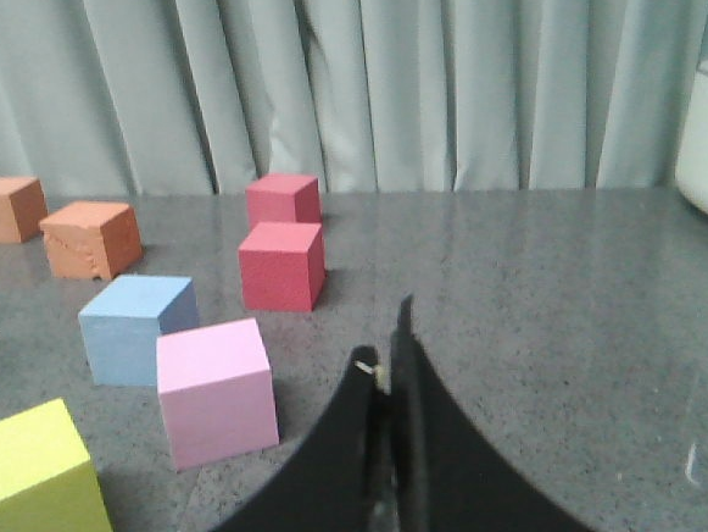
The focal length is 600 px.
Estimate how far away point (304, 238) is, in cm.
52.8
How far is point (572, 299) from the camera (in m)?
0.54
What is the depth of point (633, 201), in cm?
75.9
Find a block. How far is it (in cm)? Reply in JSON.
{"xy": [139, 309], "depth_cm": 42.1}
